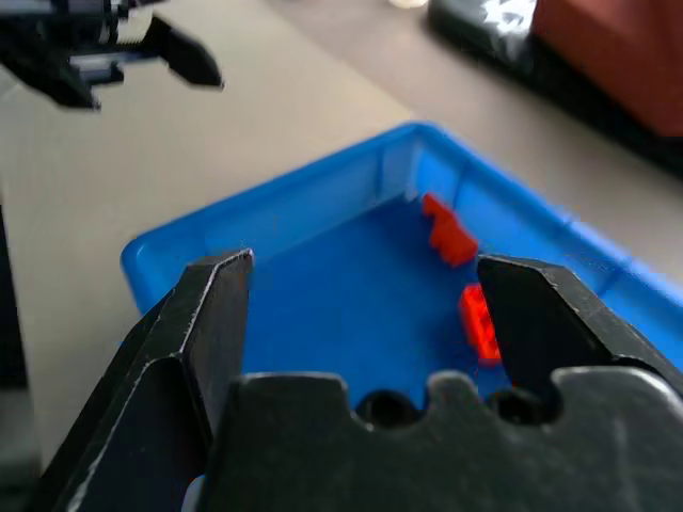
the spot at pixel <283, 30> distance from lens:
58.4 centimetres.
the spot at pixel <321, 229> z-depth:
31.8 centimetres.
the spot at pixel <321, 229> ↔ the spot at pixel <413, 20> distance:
43.1 centimetres.
